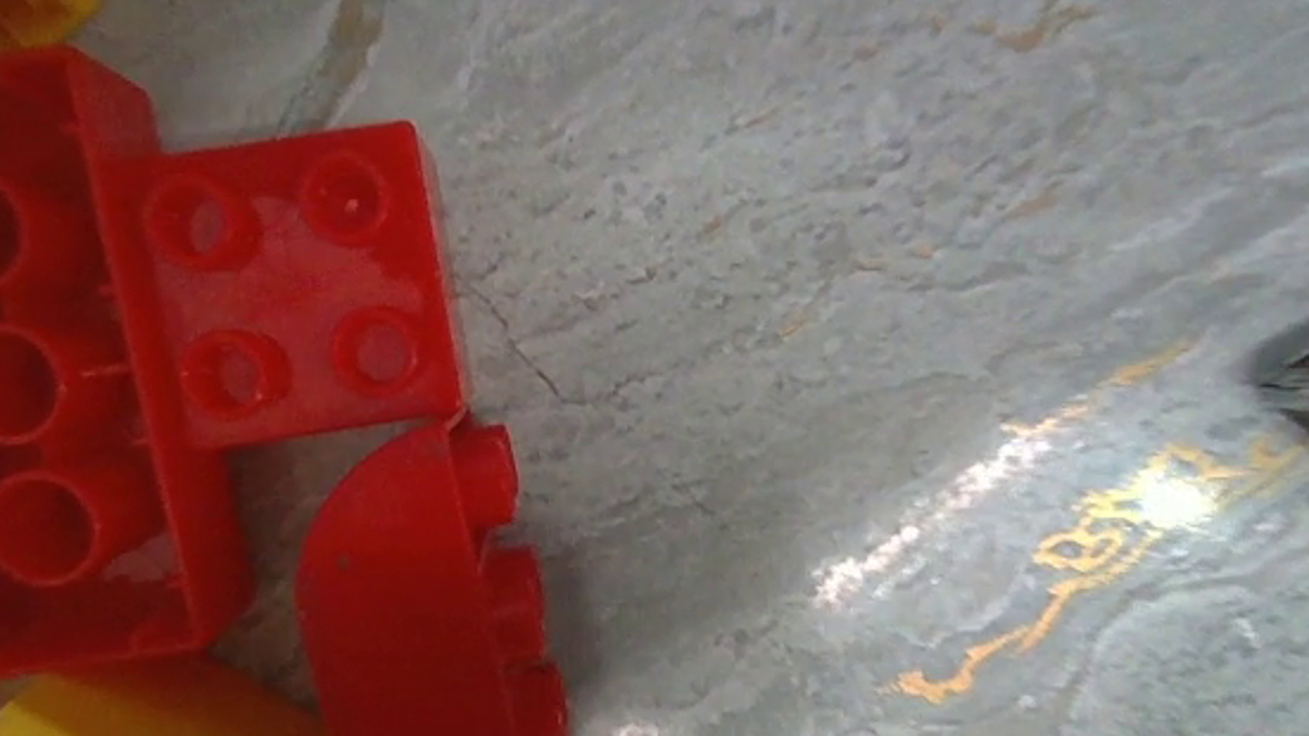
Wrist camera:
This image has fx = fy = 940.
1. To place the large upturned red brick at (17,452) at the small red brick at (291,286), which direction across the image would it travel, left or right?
right
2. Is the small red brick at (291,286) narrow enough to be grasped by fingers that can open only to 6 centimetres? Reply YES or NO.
YES
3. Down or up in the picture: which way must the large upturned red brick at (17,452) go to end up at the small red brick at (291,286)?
up
